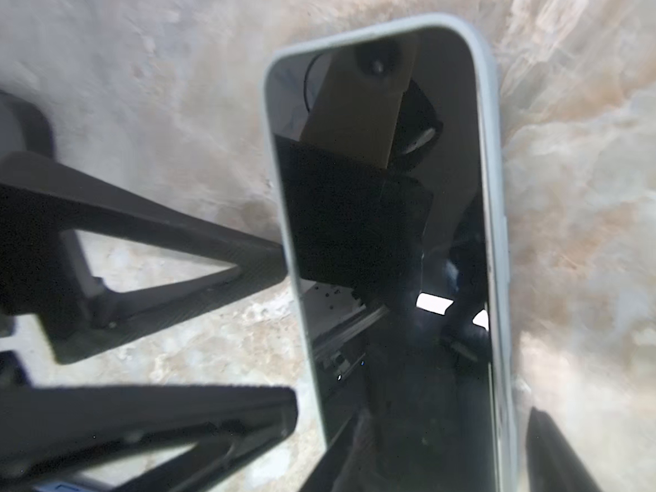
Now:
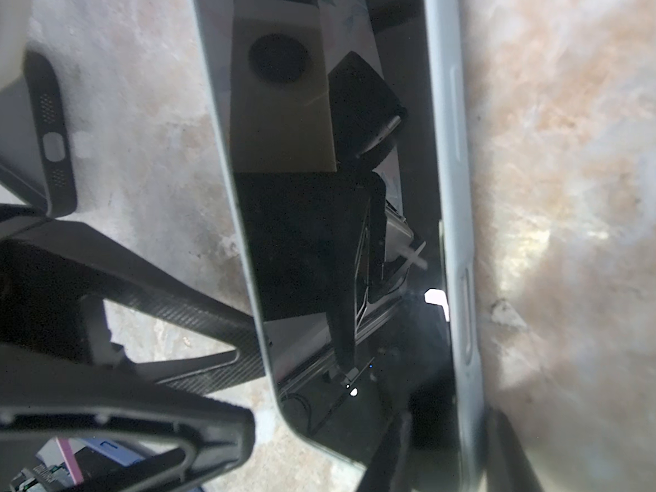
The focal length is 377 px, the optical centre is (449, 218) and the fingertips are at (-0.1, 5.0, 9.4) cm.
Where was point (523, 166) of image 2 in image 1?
[538, 287]
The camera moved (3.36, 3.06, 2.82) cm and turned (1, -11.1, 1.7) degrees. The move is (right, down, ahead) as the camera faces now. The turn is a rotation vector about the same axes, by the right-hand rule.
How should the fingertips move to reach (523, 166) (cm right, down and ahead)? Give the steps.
Match in image 1: (538, 287)
Lens distortion: small, but non-square pixels can throw off triangulation
Depth: about 7.8 cm
Right of the camera = (x - centre x) * depth / focal length = (523 - 449) * 7.8 / 377 = 1.5 cm
Down from the camera = (y - centre y) * depth / focal length = (166 - 218) * 7.8 / 377 = -1.1 cm
From the fingertips = (right, down, depth) - fingertips = (1.5, -1.1, 7.8) - (-0.1, 5.0, 9.4) = (1.6, -6.1, -1.6) cm
Between the fingers? no
